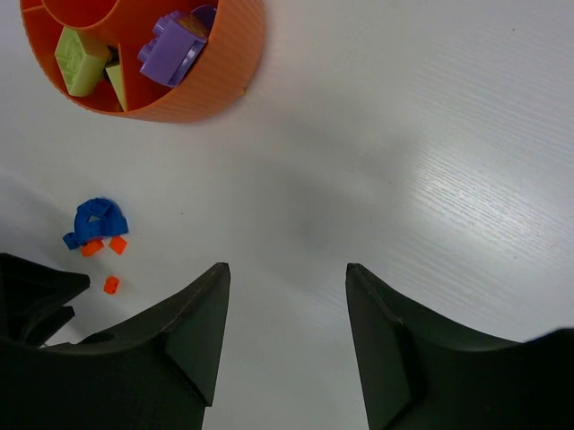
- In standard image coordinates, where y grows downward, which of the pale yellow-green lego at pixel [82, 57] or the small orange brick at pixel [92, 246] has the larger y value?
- The small orange brick
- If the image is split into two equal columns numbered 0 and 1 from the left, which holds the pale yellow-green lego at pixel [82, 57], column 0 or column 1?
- Column 0
